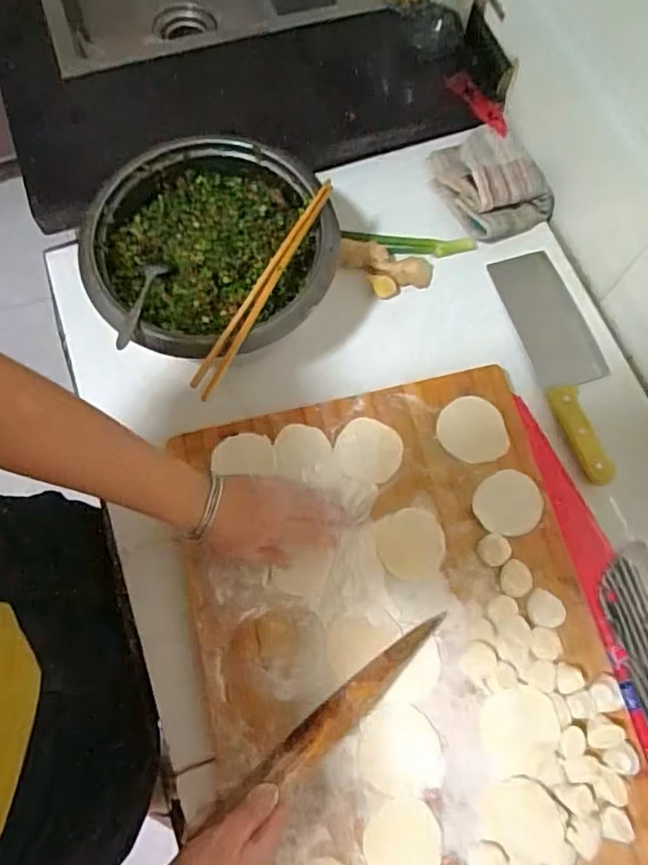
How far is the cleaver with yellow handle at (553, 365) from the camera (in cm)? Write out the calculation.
Edges: (510, 258), (612, 481)
Physical size ≈ 27.6 cm
Size in pixels = √((612 − 510)² + (481 − 258)²) = 245 px
Focal length ≈ 580 px
Depth = focal length × physical size / size in pixels = 580 × 27.6 / 245 = 65.3 cm
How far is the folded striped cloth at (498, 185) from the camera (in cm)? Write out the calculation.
Edges: (473, 130), (527, 231)
Physical size ≈ 14.2 cm
Size in pixels = √((527 − 473)² + (231 − 130)²) = 115 px
Depth = focal length × physical size / size in pixels = 580 × 14.2 / 115 = 71.6 cm
